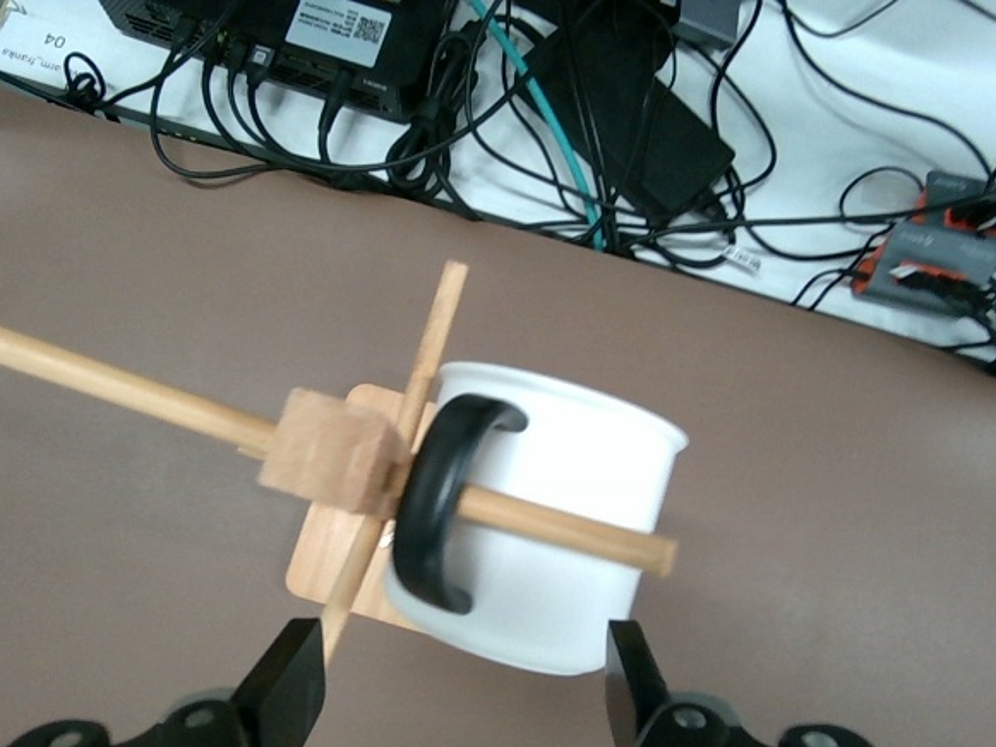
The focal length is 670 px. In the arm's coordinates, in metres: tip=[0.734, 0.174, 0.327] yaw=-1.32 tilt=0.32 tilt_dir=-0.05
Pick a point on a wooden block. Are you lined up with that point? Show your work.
Wooden block: at (333, 449)
Going straight down, the gripper lands at: (458, 649)
Gap right in the image ≈ -0.032 m
Gap up in the image ≈ 0.054 m
Image right, in the arm's axes = (cos(yaw), sin(yaw)) = (cos(-1.32), sin(-1.32)) = (0.248, -0.969)
Image up, in the arm's axes = (-sin(yaw), cos(yaw)) = (0.969, 0.248)
Move = gap right · image right + gap up · image up = -0.032 · (0.248, -0.969) + 0.054 · (0.969, 0.248) = (0.044, 0.044) m
Goal = tip + move = (0.734, 0.174) + (0.044, 0.044) = (0.778, 0.218) m
Length of the move = √(0.044² + 0.044²) = 0.062 m
Lined up (within 0.02 m)? 0.062 ≥ 0.02, so no
